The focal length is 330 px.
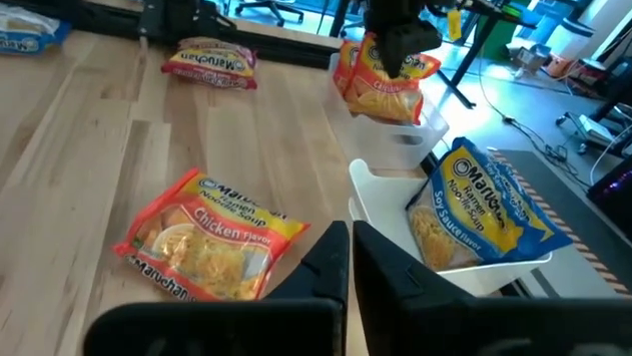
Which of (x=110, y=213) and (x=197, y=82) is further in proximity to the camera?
(x=197, y=82)

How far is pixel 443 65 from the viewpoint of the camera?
134.81 inches

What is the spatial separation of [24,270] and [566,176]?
3.09m

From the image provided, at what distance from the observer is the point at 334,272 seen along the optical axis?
6.9cm

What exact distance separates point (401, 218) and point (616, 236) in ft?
8.22

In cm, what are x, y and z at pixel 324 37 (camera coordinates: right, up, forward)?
(2.0, 33.7, 77.9)

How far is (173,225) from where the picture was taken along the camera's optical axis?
27.6cm

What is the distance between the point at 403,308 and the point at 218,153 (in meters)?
0.38

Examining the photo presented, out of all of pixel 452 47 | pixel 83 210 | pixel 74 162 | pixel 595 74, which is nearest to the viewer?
pixel 83 210

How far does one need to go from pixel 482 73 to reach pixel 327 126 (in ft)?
12.89

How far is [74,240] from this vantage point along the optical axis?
0.926ft

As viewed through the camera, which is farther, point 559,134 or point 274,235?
point 559,134

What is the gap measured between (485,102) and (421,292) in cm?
354.9

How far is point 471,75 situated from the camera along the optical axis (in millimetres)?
3581

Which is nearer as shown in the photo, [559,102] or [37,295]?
[37,295]

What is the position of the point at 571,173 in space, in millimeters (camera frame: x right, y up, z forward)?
(2031, 32, 2515)

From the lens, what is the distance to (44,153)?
1.103 ft

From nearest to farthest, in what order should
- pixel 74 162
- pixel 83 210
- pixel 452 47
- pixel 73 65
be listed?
pixel 83 210
pixel 74 162
pixel 73 65
pixel 452 47

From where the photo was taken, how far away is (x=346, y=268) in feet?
0.24

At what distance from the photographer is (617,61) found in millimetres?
4247

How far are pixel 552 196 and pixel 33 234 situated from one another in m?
2.69

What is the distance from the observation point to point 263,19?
300.7 centimetres

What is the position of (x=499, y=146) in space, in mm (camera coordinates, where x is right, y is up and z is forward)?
(1443, 244, 2512)
